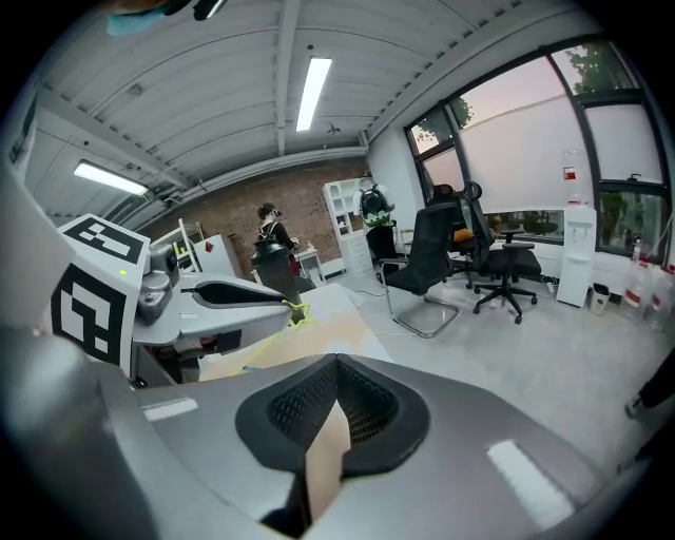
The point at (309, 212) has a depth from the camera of 126 in.
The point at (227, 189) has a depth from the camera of 104 in.
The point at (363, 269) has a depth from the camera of 121 in.
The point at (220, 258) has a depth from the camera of 93 in.
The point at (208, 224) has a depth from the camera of 105 in.
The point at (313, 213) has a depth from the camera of 127 in.
